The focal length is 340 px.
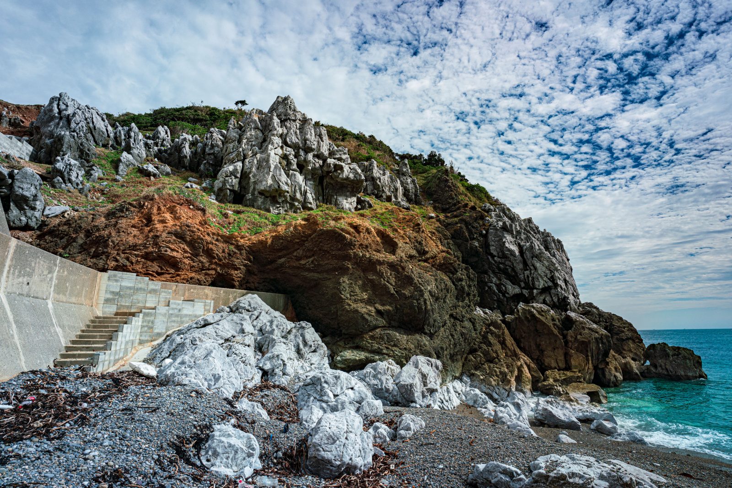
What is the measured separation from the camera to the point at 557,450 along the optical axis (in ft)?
29.7

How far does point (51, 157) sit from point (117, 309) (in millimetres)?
21637

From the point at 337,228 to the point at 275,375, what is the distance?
30.4 ft

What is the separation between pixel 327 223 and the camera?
19.6 metres

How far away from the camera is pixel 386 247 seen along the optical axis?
842 inches

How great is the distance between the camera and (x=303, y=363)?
14.3m

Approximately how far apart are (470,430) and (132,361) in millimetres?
10832

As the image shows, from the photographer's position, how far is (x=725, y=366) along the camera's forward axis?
142 feet

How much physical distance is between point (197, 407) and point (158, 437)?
1.40 metres

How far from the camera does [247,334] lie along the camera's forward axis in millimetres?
13469

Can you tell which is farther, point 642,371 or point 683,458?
point 642,371

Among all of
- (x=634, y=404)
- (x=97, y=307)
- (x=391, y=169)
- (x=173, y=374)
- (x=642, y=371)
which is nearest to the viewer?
(x=173, y=374)

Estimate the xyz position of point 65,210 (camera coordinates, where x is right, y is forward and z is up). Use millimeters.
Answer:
(-16350, 18250, 1818)

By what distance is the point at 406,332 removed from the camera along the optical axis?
64.6ft

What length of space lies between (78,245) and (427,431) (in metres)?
16.9

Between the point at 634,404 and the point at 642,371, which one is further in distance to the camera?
the point at 642,371

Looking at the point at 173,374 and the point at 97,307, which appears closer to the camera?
the point at 173,374

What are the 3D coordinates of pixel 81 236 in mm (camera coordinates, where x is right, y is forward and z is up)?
(-13214, 15555, 340)

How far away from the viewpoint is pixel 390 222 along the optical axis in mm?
24562

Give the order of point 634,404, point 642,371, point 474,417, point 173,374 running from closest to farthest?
point 173,374, point 474,417, point 634,404, point 642,371

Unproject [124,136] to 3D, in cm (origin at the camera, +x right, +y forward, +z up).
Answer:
(-2218, 3075, 986)

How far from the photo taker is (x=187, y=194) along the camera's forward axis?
839 inches

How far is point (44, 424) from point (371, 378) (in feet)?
37.5
